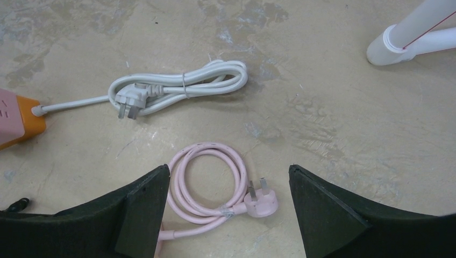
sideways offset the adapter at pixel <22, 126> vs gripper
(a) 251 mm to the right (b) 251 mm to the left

b

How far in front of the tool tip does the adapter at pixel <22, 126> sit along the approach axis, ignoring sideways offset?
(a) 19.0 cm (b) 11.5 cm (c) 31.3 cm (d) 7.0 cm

b

